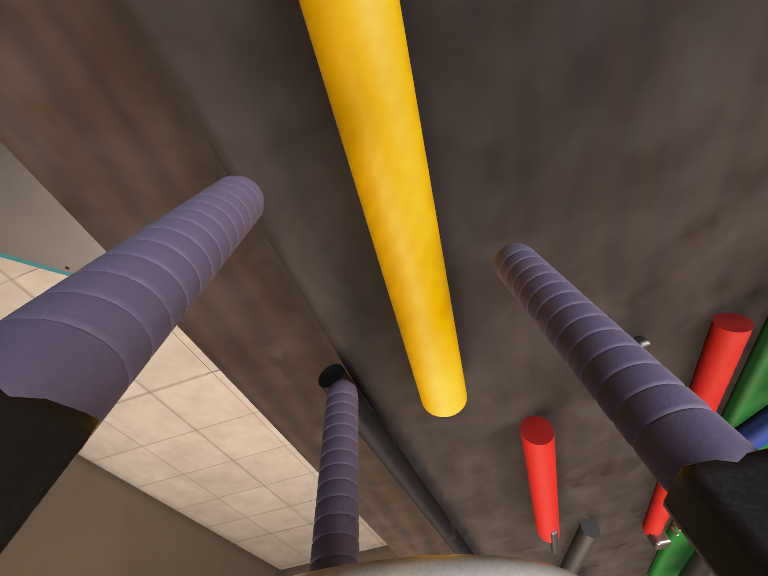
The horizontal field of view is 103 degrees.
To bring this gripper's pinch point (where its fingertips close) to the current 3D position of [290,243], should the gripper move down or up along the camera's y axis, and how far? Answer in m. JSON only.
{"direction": "up", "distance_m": 0.023}

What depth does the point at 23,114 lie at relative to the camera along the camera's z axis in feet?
0.515

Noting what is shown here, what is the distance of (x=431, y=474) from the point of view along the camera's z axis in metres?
0.290

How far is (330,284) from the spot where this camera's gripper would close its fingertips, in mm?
36

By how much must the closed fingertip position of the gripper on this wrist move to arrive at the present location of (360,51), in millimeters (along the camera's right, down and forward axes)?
(0, -71, -50)

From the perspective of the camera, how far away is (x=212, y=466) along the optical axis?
1.631 metres

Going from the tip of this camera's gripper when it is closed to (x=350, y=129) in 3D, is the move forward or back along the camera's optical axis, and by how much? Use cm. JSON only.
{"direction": "back", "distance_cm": 3.6}

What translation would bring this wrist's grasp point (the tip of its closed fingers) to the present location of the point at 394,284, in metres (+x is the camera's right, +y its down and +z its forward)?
(0.011, -0.003, 0.000)

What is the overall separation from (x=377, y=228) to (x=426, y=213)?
0.81 inches

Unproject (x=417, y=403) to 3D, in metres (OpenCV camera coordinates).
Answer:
(0.025, 0.087, 0.230)

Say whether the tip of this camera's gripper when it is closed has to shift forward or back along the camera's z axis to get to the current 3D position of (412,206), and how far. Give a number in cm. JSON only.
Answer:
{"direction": "back", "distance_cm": 2.3}

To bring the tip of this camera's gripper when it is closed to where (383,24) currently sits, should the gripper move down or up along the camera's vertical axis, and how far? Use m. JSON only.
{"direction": "up", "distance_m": 0.078}

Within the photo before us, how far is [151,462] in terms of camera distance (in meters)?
1.568

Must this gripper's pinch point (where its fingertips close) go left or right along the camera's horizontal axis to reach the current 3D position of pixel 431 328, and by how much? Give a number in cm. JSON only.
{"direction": "right", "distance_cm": 3.0}

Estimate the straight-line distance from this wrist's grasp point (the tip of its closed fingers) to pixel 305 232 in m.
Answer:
0.044

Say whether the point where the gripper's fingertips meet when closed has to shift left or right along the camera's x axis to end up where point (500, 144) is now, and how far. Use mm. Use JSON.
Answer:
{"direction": "right", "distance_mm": 58}

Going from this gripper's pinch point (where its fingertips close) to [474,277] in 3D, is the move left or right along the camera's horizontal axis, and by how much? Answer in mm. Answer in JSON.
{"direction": "right", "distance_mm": 58}

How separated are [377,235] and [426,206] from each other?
23 millimetres

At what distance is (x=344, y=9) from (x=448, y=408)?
0.620 feet

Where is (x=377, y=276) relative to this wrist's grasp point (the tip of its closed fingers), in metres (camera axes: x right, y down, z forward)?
(0.003, -0.008, 0.027)
